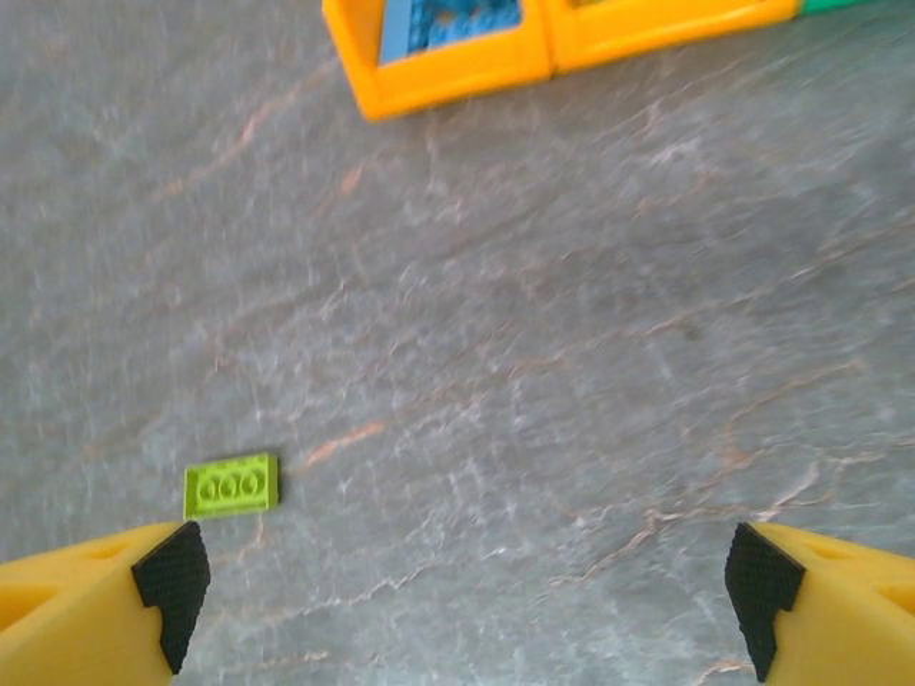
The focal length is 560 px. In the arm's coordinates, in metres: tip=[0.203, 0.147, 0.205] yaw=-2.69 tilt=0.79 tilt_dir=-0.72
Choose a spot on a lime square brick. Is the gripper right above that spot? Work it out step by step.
Lime square brick: at (230, 486)
Spot straight below the gripper: (614, 508)
Error right in the picture ≈ -0.228 m
Error up in the picture ≈ 0.009 m
Picture right, in the arm's axes = (cos(yaw), sin(yaw)) = (cos(-2.69), sin(-2.69)) = (-0.900, -0.436)
Picture up, in the arm's axes = (-sin(yaw), cos(yaw)) = (0.436, -0.900)
Move = error right × picture right + error up × picture up = -0.228 × (-0.900, -0.436) + 0.009 × (0.436, -0.900) = (0.209, 0.091) m
Goal = tip + move = (0.203, 0.147) + (0.209, 0.091) = (0.412, 0.238) m
Length of the move = √(0.209² + 0.091²) = 0.228 m
Lined up (within 0.02 m)? 0.228 ≥ 0.02, so no
